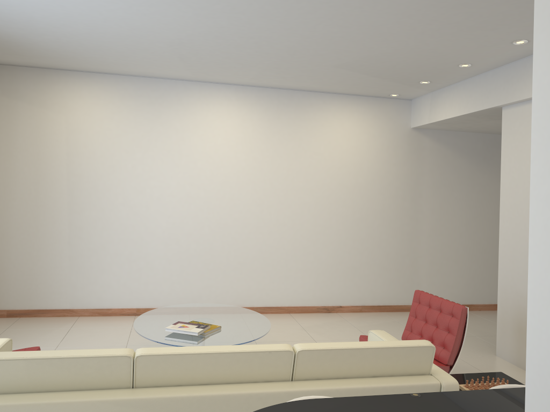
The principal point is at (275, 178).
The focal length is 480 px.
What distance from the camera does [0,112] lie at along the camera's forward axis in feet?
19.7

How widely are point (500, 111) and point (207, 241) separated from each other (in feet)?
13.3

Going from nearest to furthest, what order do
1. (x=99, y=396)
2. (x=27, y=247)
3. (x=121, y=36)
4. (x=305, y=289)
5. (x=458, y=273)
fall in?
(x=99, y=396)
(x=121, y=36)
(x=27, y=247)
(x=305, y=289)
(x=458, y=273)

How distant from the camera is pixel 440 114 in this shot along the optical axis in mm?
6405

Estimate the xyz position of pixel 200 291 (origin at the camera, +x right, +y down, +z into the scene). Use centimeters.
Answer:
(-101, 154, 648)

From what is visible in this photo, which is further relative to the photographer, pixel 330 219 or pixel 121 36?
pixel 330 219

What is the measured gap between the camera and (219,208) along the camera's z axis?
21.5 feet

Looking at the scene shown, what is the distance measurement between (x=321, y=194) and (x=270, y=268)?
1.28m

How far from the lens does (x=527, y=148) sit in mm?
4927

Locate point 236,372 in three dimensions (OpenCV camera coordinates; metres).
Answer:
(-0.19, 0.96, 2.35)

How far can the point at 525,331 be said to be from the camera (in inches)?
190

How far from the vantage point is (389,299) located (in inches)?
278

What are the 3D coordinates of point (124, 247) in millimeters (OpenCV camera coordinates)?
(-1985, 921, 6286)

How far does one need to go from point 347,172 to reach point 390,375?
15.1 feet

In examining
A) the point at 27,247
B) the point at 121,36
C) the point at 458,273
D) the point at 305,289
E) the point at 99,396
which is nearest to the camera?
the point at 99,396

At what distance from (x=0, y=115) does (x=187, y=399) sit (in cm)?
519

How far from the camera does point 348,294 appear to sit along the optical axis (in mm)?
6928

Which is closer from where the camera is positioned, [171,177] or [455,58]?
[455,58]

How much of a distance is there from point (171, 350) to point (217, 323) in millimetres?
2421

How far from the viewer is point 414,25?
4111 millimetres

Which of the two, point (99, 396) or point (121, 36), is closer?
point (99, 396)

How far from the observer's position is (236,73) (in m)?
6.02

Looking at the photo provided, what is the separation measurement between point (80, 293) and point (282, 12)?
4.45 m
